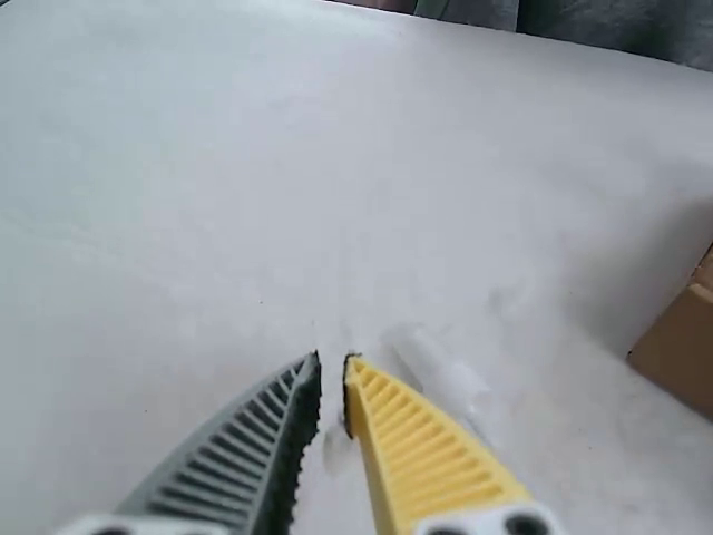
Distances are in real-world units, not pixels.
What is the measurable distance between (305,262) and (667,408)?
152 mm

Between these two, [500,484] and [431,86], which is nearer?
[500,484]

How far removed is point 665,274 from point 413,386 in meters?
0.130

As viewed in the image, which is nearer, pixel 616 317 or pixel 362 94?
pixel 616 317

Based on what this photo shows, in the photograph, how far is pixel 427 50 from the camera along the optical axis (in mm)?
334

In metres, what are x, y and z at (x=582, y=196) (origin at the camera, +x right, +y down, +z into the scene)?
(0.118, -0.033, 0.254)

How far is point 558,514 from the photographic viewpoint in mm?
167

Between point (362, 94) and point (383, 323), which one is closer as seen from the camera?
point (383, 323)

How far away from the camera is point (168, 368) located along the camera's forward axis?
191mm

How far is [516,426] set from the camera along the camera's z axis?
0.603ft

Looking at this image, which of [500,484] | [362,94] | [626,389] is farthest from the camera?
[362,94]

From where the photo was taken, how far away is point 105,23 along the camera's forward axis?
333mm

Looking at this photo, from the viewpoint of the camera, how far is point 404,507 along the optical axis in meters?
0.084

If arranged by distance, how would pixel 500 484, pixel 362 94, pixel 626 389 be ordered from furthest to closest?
pixel 362 94 → pixel 626 389 → pixel 500 484

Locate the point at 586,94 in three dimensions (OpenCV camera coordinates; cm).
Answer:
(14.5, -10.2, 30.8)

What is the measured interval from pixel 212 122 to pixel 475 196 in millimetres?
146

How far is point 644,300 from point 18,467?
248mm

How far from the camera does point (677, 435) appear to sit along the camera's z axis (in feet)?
0.606

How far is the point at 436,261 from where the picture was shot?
22.6 centimetres

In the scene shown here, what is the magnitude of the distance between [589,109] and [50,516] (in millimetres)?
322

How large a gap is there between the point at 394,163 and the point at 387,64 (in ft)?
0.302

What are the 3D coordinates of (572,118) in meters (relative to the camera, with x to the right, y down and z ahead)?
(0.130, -0.083, 0.292)

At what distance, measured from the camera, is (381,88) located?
0.997 feet
